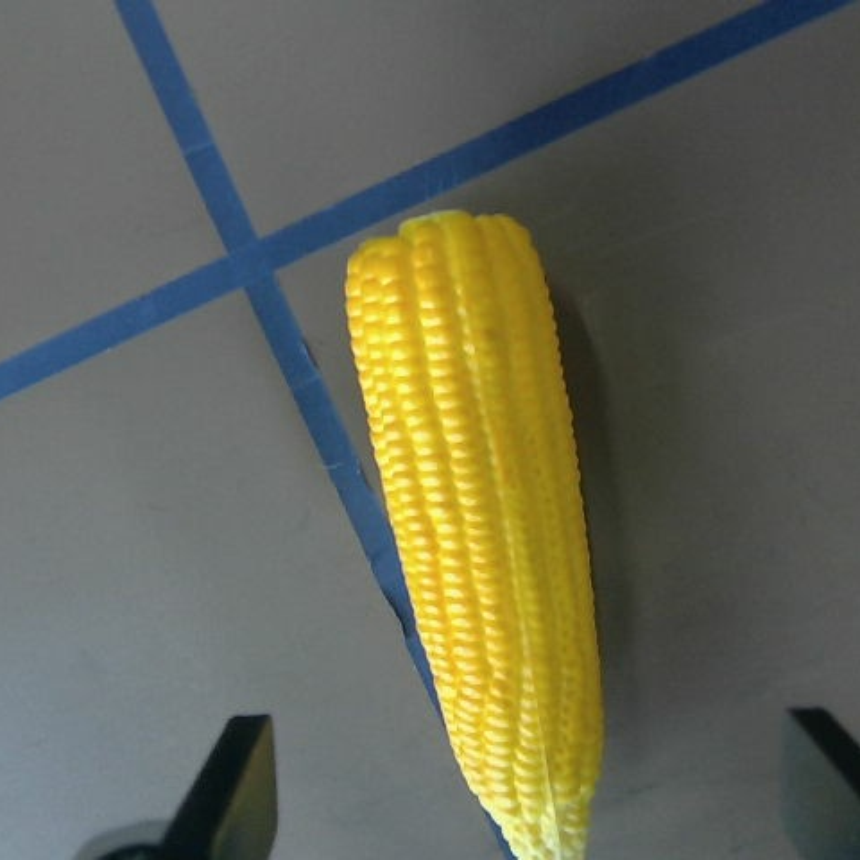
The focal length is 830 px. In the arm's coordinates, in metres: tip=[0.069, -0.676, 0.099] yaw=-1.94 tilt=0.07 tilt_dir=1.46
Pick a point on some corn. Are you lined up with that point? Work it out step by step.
Corn: pixel (448, 305)
Where the gripper would land: (519, 647)
Offset right in the image ≈ -0.016 m
Offset up in the image ≈ 0.083 m
Image right, in the arm's axes = (cos(yaw), sin(yaw)) = (cos(-1.94), sin(-1.94)) = (-0.361, -0.933)
Image up, in the arm's axes = (-sin(yaw), cos(yaw)) = (0.933, -0.361)
Move = offset right × image right + offset up × image up = -0.016 × (-0.361, -0.933) + 0.083 × (0.933, -0.361) = (0.083, -0.015) m
Target = tip + move = (0.069, -0.676) + (0.083, -0.015) = (0.152, -0.691) m
Distance to move = √(0.083² + (-0.015)²) = 0.084 m
Lined up (within 0.02 m)? 0.084 ≥ 0.02, so no
